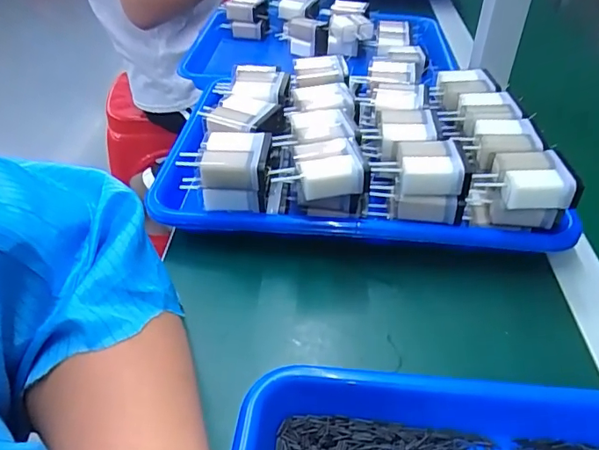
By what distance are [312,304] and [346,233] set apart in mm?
59

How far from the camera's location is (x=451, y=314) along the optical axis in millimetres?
353

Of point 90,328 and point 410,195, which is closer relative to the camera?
point 90,328

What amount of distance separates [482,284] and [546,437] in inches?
4.82

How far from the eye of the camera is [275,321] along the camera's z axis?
13.53 inches

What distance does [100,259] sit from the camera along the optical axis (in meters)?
0.253

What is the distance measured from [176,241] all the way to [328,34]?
15.40 inches

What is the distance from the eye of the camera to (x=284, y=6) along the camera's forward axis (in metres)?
0.721

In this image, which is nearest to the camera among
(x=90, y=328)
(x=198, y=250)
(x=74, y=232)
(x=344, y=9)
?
(x=90, y=328)

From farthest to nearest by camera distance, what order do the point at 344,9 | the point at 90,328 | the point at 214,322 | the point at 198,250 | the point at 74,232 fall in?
1. the point at 344,9
2. the point at 198,250
3. the point at 214,322
4. the point at 74,232
5. the point at 90,328

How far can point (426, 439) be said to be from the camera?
0.273m

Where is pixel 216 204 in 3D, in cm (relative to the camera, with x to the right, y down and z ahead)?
(-6.2, -1.5, 37.8)

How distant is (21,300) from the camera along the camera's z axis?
228 millimetres

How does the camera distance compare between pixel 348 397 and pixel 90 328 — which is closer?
pixel 90 328

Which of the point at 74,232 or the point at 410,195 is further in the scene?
the point at 410,195

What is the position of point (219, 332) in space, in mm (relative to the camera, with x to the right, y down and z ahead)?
(-53, 72, 336)

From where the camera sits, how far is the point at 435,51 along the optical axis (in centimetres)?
78.2

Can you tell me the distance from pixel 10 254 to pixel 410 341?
0.788 ft

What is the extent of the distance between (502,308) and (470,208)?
0.271 feet

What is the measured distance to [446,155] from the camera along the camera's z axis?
364 millimetres

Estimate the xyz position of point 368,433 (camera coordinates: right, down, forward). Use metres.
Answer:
(0.038, 0.114, 0.274)

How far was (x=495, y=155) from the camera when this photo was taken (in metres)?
0.363

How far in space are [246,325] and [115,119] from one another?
3.118 ft
